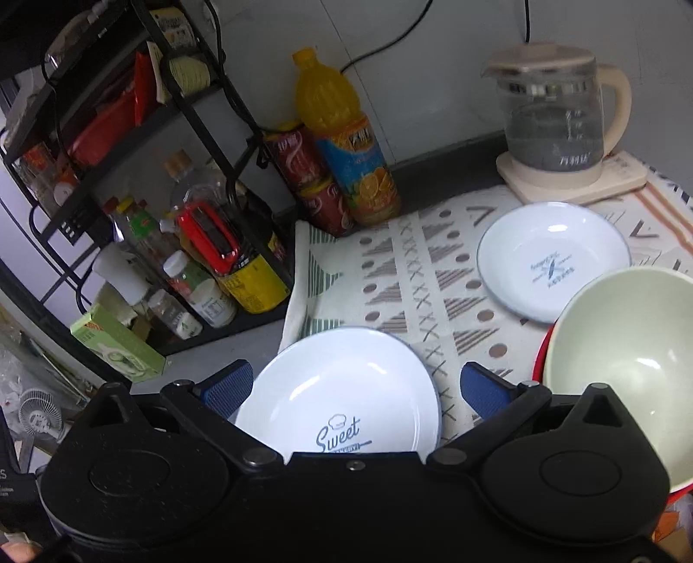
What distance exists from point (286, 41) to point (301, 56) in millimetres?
78

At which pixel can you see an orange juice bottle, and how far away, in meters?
(347, 143), 0.402 meters

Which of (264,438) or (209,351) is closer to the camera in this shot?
(264,438)

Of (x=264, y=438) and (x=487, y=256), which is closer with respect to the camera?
(x=264, y=438)

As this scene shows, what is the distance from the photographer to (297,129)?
0.42 m

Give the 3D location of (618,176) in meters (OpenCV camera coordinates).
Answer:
(0.374, -0.156, 0.325)

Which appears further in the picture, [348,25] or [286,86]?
[286,86]

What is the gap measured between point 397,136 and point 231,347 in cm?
42.7

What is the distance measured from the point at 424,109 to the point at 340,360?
1.328 feet

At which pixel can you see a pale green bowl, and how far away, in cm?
(628,360), 18.9 cm

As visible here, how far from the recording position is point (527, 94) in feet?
0.95

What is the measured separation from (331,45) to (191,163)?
26.5 centimetres

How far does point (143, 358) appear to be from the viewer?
0.46 meters

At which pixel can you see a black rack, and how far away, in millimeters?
(208, 143), 307 millimeters

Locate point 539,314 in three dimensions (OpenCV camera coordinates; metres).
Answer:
(0.184, 0.029, 0.284)

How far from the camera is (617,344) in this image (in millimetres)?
188

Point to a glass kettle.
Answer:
[559, 117]

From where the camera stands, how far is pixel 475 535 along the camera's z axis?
0.04m

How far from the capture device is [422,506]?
4.4 cm

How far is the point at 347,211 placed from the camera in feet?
1.68

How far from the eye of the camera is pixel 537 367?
0.18 metres
